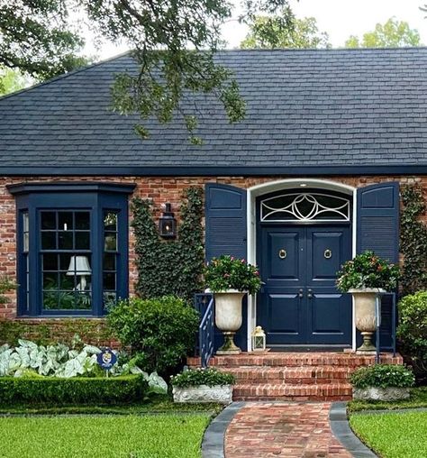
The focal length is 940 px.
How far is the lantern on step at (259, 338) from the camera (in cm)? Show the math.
Endpoints: (258, 325), (258, 351)
True span ~ 39.2 cm
Span in the image = 351 - 325 = 26 px
Depth = focal length * true span / span in the image = 940 * 39.2 / 26 = 1417.2 cm
